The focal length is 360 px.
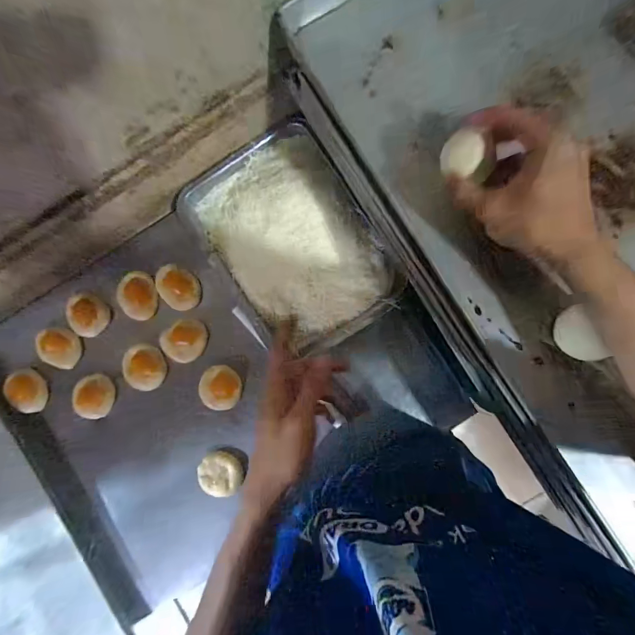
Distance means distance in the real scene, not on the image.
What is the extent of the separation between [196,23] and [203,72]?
0.05 metres

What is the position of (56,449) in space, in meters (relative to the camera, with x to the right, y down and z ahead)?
(-0.440, 0.223, 0.601)

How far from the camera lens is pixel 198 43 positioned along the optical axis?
416 mm

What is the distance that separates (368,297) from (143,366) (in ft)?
1.28

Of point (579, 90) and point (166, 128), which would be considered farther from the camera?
point (166, 128)

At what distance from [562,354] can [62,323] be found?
0.73 meters

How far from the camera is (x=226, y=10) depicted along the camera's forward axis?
0.41 metres

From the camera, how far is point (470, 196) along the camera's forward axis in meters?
0.32

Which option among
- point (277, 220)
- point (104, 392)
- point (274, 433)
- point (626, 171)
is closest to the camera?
point (274, 433)

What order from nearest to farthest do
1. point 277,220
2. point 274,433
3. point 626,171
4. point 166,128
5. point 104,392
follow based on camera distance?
1. point 274,433
2. point 626,171
3. point 166,128
4. point 277,220
5. point 104,392

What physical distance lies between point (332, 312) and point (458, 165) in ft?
1.02

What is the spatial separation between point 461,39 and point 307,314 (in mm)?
406

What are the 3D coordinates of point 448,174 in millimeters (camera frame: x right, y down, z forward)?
(122, -133, 333)

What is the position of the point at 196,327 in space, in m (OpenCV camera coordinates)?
(-0.201, 0.017, 0.593)

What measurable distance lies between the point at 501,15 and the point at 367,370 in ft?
1.61

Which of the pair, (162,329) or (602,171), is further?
(162,329)

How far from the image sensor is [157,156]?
1.591 feet

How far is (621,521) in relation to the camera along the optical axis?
0.35m

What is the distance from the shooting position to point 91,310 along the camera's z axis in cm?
61.0

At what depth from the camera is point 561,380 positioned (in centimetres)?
37.2

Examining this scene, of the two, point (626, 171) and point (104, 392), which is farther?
point (104, 392)

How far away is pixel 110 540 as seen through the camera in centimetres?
60.3

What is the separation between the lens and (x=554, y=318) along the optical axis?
14.54 inches
